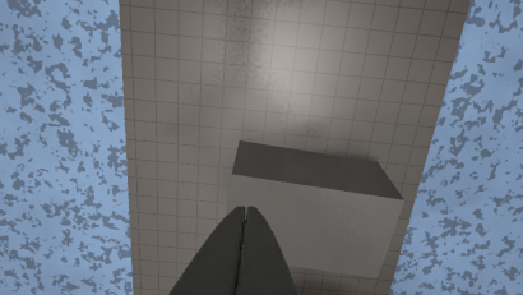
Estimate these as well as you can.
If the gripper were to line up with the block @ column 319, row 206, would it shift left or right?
right
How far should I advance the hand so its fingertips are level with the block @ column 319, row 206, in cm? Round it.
4
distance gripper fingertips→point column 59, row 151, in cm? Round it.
17
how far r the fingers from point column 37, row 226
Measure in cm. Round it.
21
